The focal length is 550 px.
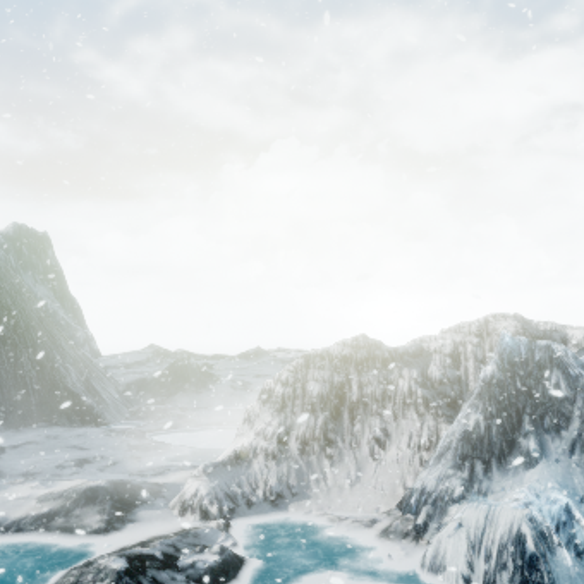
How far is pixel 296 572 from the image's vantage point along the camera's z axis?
14.0 metres

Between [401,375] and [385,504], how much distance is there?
5404mm

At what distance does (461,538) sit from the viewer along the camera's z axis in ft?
42.9

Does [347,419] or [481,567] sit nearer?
[481,567]

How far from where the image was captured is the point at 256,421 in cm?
2158

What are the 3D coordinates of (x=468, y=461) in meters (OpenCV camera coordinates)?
(5.22, 4.87, 16.58)

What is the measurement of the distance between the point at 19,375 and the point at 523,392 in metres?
29.0

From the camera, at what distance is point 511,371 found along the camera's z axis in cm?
1877

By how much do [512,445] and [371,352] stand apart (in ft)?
22.7

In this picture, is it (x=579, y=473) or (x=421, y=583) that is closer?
(x=421, y=583)

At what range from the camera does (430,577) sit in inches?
510

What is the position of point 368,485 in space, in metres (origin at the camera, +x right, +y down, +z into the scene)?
(2.55, 6.15, 18.59)

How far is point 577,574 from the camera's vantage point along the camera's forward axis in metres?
12.1

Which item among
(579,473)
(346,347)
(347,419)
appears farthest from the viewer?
(346,347)

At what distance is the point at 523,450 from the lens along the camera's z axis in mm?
16501

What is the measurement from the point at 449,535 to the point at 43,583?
9.40 meters

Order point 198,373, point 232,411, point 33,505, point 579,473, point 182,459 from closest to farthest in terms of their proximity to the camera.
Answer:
1. point 579,473
2. point 33,505
3. point 182,459
4. point 232,411
5. point 198,373

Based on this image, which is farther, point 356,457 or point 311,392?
point 311,392

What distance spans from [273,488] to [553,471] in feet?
27.4

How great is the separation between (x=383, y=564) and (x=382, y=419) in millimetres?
6955

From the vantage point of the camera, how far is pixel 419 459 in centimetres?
1900

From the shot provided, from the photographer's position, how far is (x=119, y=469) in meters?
23.9

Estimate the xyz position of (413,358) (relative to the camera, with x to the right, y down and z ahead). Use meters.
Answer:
(5.01, 2.59, 22.65)
